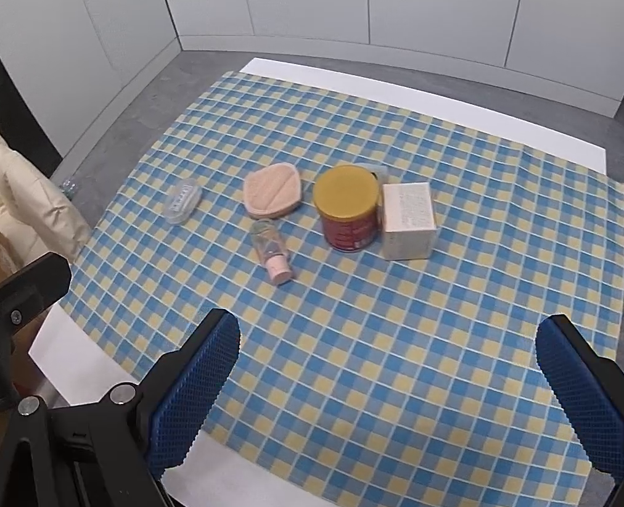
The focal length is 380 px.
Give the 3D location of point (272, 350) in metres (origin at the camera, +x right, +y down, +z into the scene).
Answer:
(-0.036, 0.084, 0.324)

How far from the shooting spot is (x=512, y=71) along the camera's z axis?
1000mm

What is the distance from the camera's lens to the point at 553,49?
0.858m

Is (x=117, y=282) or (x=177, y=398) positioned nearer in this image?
(x=177, y=398)

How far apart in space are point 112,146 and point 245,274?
116.7 centimetres

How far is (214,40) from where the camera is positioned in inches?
54.17

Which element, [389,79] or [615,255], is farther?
[389,79]

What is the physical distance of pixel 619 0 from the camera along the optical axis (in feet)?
1.990

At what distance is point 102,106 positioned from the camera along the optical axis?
1.225 metres

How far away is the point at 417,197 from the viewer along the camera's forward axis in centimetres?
31.4

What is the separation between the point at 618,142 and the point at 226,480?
1344 millimetres

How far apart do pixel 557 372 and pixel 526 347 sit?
9.12 inches

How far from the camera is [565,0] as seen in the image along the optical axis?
706 millimetres

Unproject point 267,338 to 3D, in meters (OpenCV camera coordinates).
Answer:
(-0.041, 0.075, 0.329)

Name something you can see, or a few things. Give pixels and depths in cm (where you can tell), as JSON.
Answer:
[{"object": "clear plastic case", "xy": [182, 203]}, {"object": "pink cap", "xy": [279, 273], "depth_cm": 33.4}, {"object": "yellow lid", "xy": [348, 206], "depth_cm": 30.9}, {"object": "cream box", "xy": [410, 219], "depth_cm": 30.4}]

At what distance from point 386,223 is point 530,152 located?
223mm

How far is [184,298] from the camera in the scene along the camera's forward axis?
361 mm

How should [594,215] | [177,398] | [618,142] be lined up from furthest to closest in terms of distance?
[618,142] → [594,215] → [177,398]
